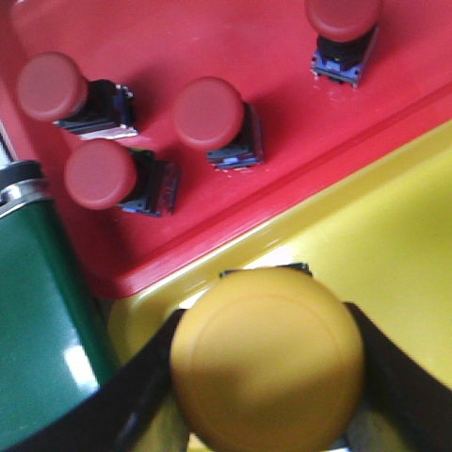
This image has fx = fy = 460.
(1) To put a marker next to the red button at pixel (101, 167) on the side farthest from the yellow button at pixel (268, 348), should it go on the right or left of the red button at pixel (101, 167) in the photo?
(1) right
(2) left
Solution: 2
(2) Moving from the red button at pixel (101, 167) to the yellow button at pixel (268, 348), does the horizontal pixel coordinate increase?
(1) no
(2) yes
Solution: 2
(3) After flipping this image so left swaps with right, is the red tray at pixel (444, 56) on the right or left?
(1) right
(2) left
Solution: 2
